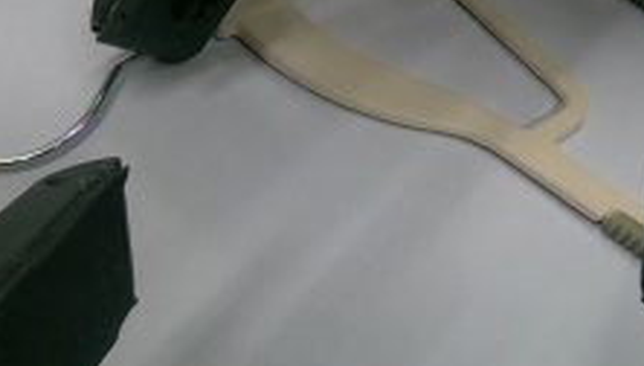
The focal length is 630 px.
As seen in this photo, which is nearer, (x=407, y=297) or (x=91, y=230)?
(x=91, y=230)

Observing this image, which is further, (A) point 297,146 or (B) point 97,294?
(A) point 297,146

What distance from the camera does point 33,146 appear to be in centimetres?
14.9

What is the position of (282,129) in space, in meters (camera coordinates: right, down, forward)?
(-0.010, -0.014, 0.160)

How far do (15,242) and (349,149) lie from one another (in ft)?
0.335

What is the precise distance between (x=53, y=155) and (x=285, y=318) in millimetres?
68

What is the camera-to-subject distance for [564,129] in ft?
0.549

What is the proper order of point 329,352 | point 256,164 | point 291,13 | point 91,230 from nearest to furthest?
point 91,230
point 329,352
point 256,164
point 291,13

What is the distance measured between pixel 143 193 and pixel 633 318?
115 millimetres

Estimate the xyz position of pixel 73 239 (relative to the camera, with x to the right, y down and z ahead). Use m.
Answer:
(-0.028, 0.006, 0.072)

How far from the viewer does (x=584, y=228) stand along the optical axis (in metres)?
0.154

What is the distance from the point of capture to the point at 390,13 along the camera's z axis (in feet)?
0.606

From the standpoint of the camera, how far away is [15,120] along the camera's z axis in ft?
0.500

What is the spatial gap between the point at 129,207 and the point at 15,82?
0.048 metres

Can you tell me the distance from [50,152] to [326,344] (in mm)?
79

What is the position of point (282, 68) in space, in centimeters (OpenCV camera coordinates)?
(-1.0, -3.1, 16.7)

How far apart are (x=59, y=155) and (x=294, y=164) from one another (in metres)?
0.056

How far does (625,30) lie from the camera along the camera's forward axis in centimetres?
19.2

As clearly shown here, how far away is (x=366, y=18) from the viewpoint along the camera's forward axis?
0.183 m

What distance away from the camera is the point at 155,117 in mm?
157

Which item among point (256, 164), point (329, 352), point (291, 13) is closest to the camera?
point (329, 352)

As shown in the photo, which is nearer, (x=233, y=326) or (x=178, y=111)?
(x=233, y=326)

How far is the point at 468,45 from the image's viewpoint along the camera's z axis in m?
0.182
